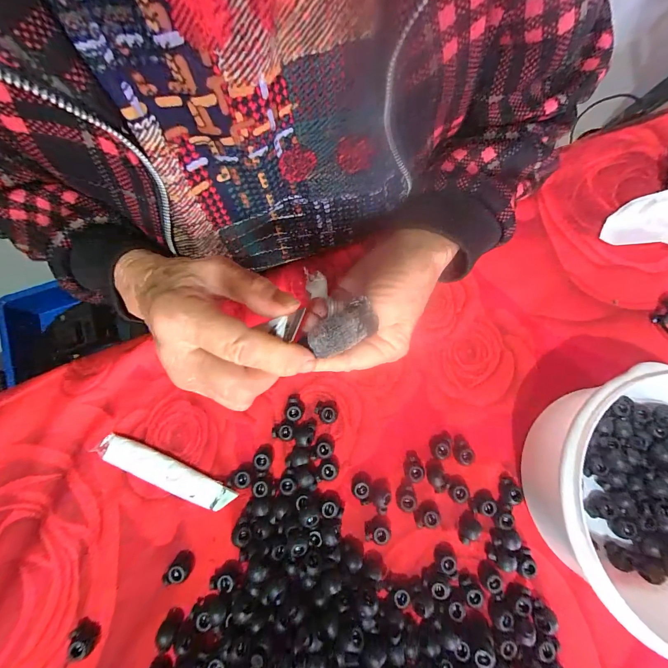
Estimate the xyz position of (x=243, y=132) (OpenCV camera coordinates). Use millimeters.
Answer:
(-48, -106, 166)

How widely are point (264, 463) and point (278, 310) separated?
5.53 inches

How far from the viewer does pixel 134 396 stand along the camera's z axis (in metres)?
0.257

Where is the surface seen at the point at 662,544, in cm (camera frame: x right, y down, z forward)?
(23.9, 15.4, 23.1)

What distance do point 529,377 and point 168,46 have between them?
1.045 feet

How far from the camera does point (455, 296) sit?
0.288 metres

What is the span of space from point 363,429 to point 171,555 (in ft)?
0.564

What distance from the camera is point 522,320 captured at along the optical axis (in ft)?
0.941

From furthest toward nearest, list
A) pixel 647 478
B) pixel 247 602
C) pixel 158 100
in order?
pixel 647 478 > pixel 247 602 > pixel 158 100

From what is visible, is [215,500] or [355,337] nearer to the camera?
[355,337]

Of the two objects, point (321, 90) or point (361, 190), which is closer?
point (321, 90)

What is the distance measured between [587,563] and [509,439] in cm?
9.1

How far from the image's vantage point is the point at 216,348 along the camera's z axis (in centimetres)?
16.2

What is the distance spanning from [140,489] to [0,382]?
48.4 centimetres

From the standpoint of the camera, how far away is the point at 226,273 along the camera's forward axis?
0.606 feet

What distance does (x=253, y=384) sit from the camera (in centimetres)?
17.3

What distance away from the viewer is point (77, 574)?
23.2 centimetres

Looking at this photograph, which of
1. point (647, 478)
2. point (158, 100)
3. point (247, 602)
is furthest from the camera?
point (647, 478)

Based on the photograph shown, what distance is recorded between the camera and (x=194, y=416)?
0.258m

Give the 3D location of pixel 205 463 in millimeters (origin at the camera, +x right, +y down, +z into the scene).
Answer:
(-101, 102, 250)

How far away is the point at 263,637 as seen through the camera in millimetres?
207

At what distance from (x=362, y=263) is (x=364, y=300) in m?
0.057
